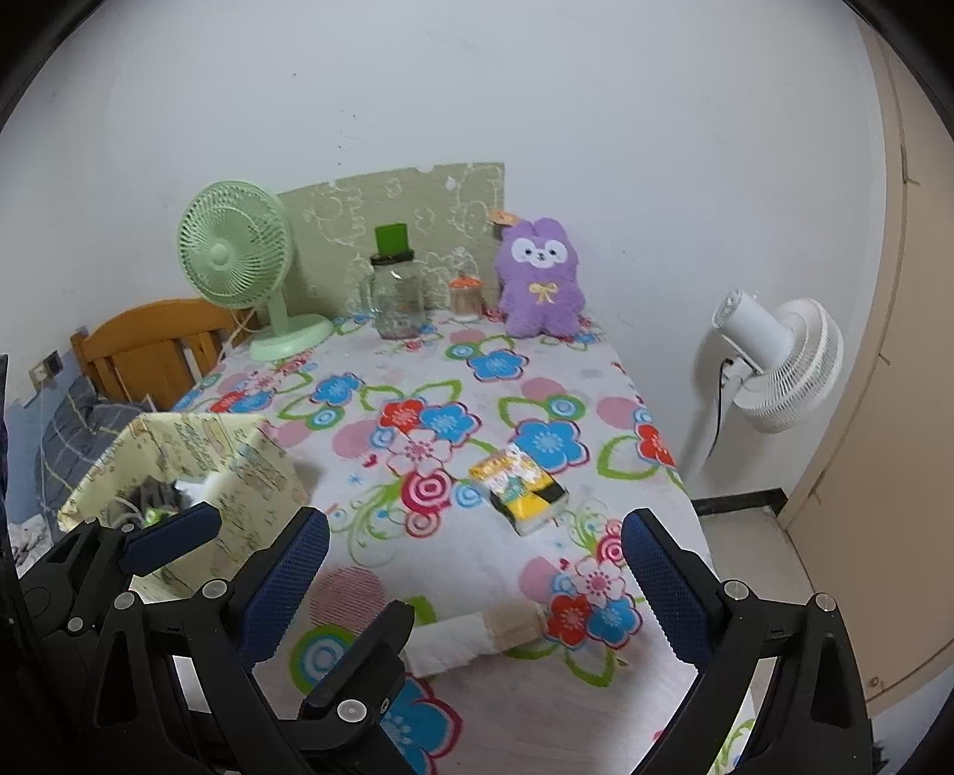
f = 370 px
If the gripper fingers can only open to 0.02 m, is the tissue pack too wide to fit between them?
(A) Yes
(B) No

(A)

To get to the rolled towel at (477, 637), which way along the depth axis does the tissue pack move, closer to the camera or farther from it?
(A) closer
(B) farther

(A)

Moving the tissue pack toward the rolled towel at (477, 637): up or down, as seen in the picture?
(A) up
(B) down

(B)

